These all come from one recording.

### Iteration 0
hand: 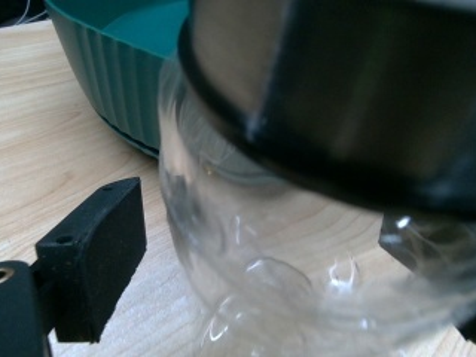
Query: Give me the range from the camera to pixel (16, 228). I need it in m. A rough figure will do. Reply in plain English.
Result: The distance from the camera to pixel (16, 228) is 0.19 meters.

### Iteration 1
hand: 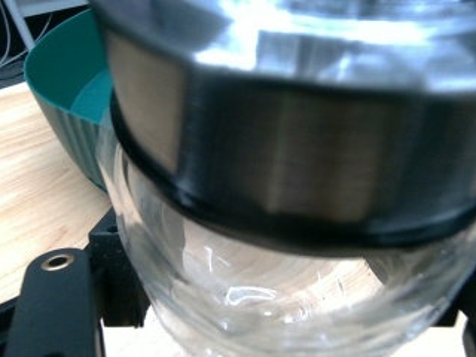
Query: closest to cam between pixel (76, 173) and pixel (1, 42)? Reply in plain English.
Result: Between pixel (76, 173) and pixel (1, 42), the one that comes first in depth is pixel (76, 173).
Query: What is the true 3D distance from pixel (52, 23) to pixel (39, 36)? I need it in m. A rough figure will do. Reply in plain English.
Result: Going straight from pixel (52, 23) to pixel (39, 36) covers 0.22 meters.
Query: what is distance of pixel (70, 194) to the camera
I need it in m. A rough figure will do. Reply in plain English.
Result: Relative to the camera, pixel (70, 194) sits at a depth of 0.27 meters.

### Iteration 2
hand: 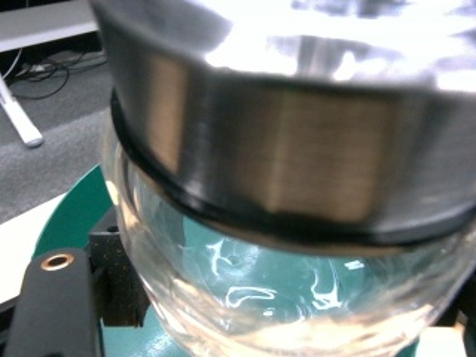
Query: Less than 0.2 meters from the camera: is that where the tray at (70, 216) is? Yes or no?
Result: no
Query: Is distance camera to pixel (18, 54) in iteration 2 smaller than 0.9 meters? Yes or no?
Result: no
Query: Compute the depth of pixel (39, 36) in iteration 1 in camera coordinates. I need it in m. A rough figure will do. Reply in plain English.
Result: The distance between the lens and pixel (39, 36) in iteration 1 is 1.59 meters.

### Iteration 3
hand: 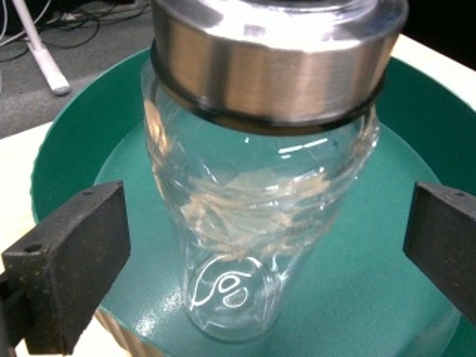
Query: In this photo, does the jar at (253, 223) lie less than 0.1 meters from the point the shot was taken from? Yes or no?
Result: yes
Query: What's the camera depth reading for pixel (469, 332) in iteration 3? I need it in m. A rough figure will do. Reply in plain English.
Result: Pixel (469, 332) in iteration 3 is at a depth of 0.17 meters.
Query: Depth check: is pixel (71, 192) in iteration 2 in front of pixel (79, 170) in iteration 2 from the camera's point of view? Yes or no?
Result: yes
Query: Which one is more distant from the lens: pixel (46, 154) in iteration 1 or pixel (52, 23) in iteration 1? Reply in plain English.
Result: Comparing how far pixel (46, 154) in iteration 1 and pixel (52, 23) in iteration 1 are from the camera, the farther is pixel (52, 23) in iteration 1.
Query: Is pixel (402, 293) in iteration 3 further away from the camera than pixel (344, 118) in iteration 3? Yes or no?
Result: yes
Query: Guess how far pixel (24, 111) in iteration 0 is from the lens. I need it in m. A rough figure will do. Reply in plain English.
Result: The distance from the camera to pixel (24, 111) in iteration 0 is 0.25 meters.
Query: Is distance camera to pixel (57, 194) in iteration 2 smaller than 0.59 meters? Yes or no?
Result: no
